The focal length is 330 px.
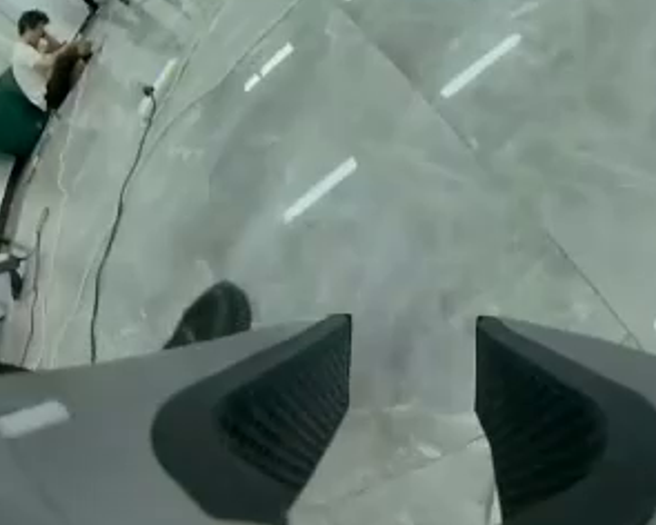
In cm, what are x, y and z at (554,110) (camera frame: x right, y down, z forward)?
(25.7, -16.3, 29.7)

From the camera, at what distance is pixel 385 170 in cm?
42.0

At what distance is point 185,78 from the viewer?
864 millimetres

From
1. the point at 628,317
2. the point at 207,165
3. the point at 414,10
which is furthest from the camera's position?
the point at 207,165

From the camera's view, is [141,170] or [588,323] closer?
[588,323]

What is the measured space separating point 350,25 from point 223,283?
0.50 m

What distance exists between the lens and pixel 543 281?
0.29 meters

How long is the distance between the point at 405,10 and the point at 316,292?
48.1 centimetres

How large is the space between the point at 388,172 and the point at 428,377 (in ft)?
0.81

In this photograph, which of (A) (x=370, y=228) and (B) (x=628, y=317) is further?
(A) (x=370, y=228)

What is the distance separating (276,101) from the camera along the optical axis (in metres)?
0.59

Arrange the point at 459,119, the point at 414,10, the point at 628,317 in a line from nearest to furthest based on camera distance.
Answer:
the point at 628,317, the point at 459,119, the point at 414,10

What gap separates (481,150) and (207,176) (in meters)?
0.52

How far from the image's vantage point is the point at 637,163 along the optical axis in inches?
9.47

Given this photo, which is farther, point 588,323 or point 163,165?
point 163,165

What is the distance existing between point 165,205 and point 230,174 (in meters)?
0.21

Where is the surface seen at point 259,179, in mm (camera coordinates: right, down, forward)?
(-118, -134, 562)

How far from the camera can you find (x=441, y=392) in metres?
0.34

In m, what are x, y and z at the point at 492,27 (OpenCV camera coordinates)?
(0.224, -0.324, 0.353)

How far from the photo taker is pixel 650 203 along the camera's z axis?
0.23 metres

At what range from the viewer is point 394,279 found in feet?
1.28

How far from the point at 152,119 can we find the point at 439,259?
3.020 ft

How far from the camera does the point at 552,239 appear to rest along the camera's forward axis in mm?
291
